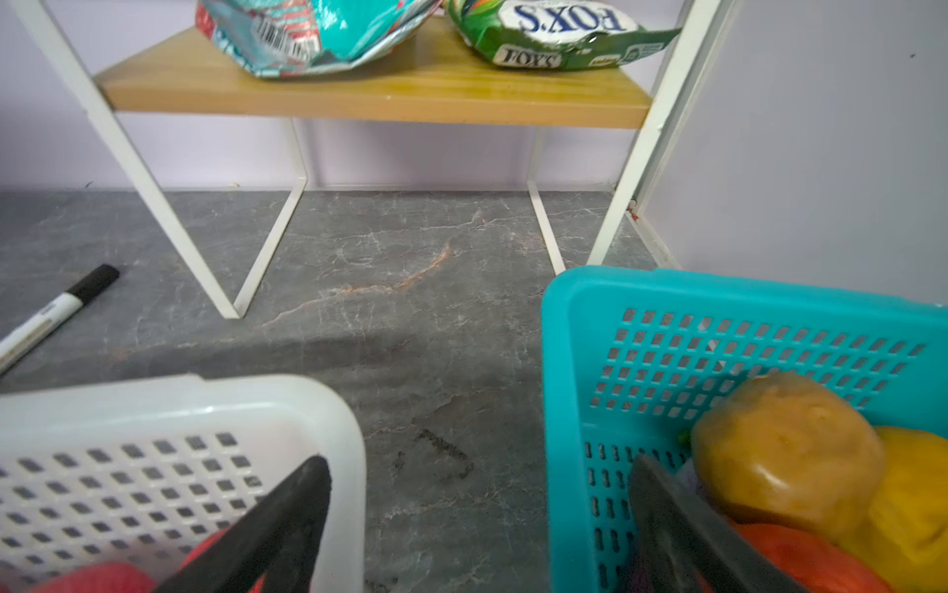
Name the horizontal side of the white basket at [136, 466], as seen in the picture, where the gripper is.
right

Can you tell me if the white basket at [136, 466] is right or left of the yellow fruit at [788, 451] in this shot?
left

